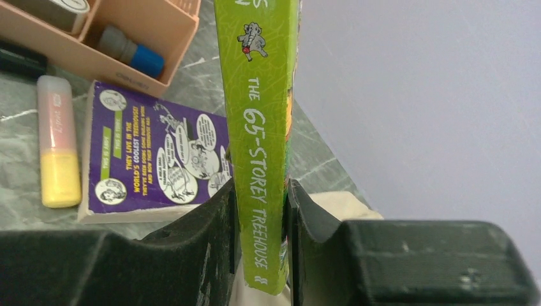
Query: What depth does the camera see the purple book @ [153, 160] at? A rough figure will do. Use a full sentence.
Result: By my estimate, the purple book @ [153, 160] is 26 cm from the camera.
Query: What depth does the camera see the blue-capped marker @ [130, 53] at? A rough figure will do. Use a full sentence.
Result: By my estimate, the blue-capped marker @ [130, 53] is 29 cm from the camera.
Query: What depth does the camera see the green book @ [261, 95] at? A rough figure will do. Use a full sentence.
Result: By my estimate, the green book @ [261, 95] is 9 cm from the camera.
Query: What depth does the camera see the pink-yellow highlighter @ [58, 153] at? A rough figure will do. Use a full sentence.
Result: By my estimate, the pink-yellow highlighter @ [58, 153] is 22 cm from the camera.
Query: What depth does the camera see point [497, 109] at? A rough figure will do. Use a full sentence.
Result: By my estimate, point [497, 109] is 42 cm from the camera.
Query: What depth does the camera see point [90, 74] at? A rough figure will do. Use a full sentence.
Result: By my estimate, point [90, 74] is 27 cm from the camera.
